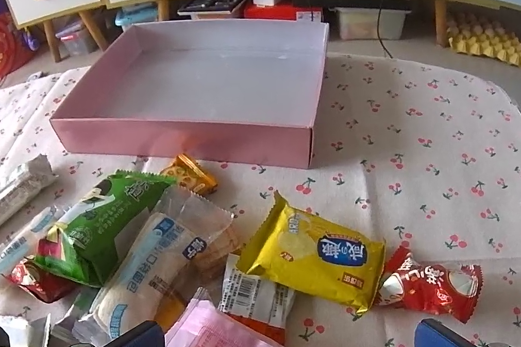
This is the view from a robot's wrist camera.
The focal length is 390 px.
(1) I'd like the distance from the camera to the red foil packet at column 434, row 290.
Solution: 22.3 centimeters
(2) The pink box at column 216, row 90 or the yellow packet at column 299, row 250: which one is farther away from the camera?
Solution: the pink box
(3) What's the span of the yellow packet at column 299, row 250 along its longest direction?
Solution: 8.6 centimeters
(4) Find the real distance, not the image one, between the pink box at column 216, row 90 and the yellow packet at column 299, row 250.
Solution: 23.6 centimeters
